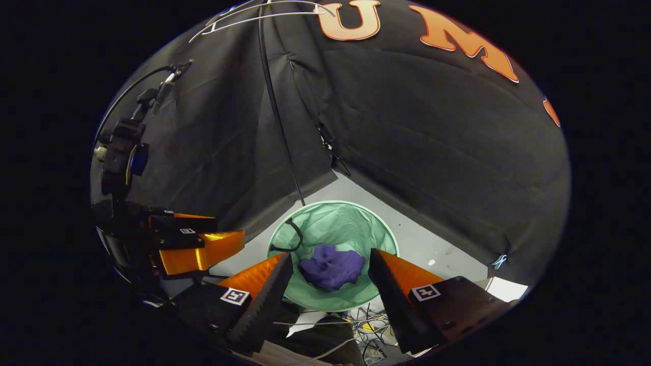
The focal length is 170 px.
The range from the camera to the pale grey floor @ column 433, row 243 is 27.0 in.
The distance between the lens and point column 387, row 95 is 18.6 in.
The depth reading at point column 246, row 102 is 26.6 in.
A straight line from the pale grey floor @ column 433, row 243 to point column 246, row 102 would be 51.4 in long.
